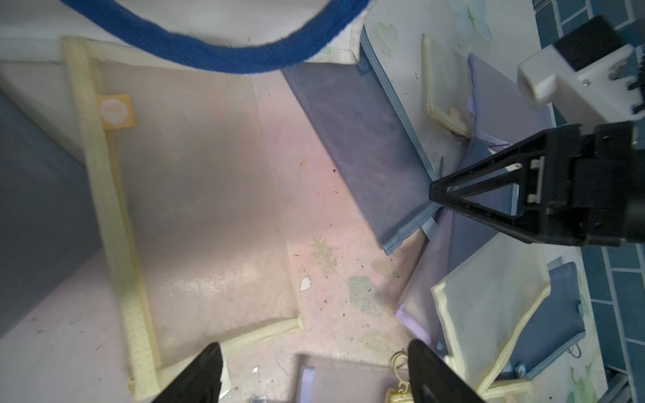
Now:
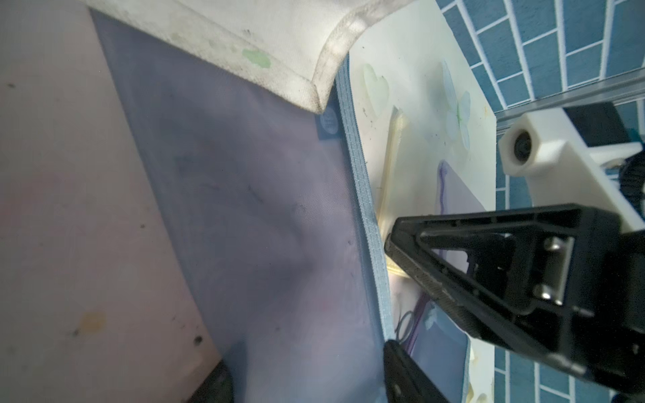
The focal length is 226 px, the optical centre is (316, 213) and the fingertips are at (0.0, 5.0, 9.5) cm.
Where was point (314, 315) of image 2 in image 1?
[384, 165]
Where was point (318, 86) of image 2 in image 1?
[353, 50]
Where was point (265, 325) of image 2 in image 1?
[357, 167]
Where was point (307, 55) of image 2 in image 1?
[345, 38]
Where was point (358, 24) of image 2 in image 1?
[365, 12]
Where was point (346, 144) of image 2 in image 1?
[375, 73]
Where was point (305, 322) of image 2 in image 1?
[376, 166]
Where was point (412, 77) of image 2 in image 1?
[414, 12]
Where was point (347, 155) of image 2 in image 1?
[377, 79]
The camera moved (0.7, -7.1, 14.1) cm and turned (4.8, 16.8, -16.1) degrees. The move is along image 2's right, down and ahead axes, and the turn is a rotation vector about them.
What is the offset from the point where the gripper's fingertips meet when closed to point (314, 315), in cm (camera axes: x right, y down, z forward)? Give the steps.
In image 1: (384, 165)
Lens distortion: small, but non-square pixels can throw off triangulation
Depth by eye: about 11.8 cm
Right of the camera: about -0.1 cm
Down from the camera: about 5.0 cm
Offset = (right, down, depth) - fingertips = (-0.1, 5.0, 11.8) - (0.0, 5.0, 9.5) = (-0.1, 0.0, 2.3) cm
Between the fingers? no
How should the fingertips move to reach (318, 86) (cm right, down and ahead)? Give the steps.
In image 1: (353, 50)
Lens distortion: small
With the camera's turn undone = (353, 50) rotated by (-4.8, -16.8, 16.1) degrees = (325, 88)
Disparity in x = 325 - 318 = 7 px, too small to triangulate
Depth by eye: about 12.0 cm
Right of the camera: about 0.1 cm
Down from the camera: about -6.3 cm
Offset = (right, down, depth) - fingertips = (0.1, -6.3, 12.0) - (0.0, 5.0, 9.5) = (0.1, -11.3, 2.5) cm
Between the fingers? no
